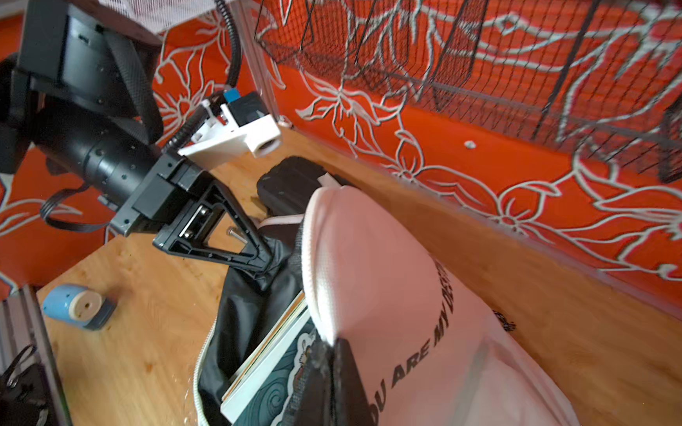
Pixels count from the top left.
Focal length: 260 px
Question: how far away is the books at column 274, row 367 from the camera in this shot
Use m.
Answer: 0.192m

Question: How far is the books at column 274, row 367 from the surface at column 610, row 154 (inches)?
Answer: 19.8in

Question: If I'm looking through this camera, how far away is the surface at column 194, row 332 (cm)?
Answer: 47.4cm

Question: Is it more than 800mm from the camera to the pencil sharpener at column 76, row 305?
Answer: no

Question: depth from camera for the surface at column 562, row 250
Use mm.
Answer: 515mm

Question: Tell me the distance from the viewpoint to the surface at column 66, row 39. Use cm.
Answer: 16.5cm

